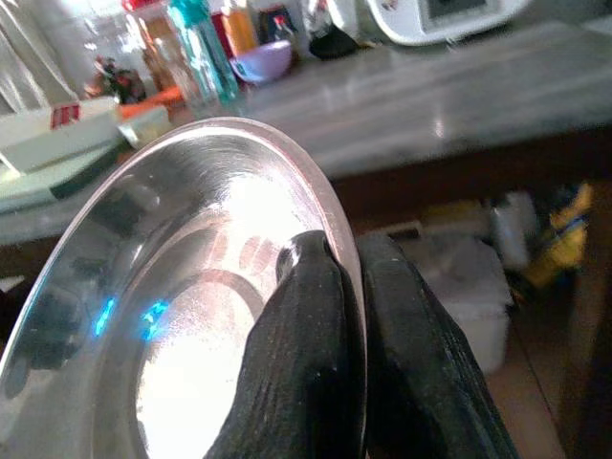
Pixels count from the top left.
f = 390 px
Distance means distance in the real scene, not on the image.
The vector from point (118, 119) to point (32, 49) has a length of 58.9 centimeters.
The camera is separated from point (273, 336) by 6.4 centimeters.
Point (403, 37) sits 63.5 centimeters from the camera.
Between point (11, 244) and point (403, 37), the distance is 64.7 centimeters.
